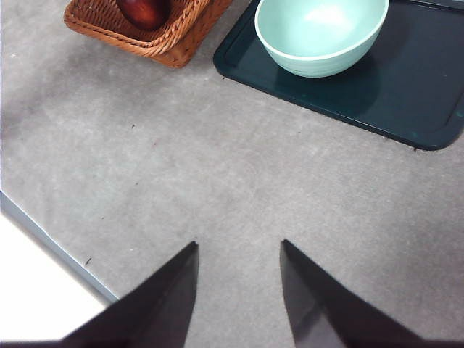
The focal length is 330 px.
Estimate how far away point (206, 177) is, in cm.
33.4
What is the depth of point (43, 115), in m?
0.445
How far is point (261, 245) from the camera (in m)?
0.292
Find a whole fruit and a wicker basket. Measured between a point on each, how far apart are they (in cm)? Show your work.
Whole fruit: at (147, 14), depth ≈ 40.7 cm
Wicker basket: at (171, 45), depth ≈ 34.4 cm
Difference across the image ≈ 7.5 cm
Depth difference = 40.7 - 34.4 = 6.3 cm
Total distance = sqrt(difference across the image^2 + depth difference^2) = sqrt(7.5^2 + 6.3^2) = 9.8 cm
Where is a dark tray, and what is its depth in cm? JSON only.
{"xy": [402, 93], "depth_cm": 30.6}
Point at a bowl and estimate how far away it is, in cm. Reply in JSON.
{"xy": [315, 38], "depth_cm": 35.7}
